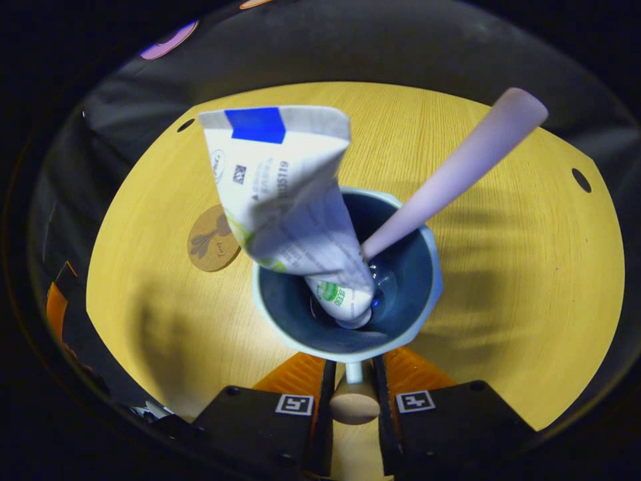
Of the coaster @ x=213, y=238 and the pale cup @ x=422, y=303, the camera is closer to the pale cup.
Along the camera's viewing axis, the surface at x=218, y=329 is 0.18 m out.
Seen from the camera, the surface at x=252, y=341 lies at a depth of 0.17 m.
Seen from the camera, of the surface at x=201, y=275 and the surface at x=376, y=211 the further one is the surface at x=201, y=275.
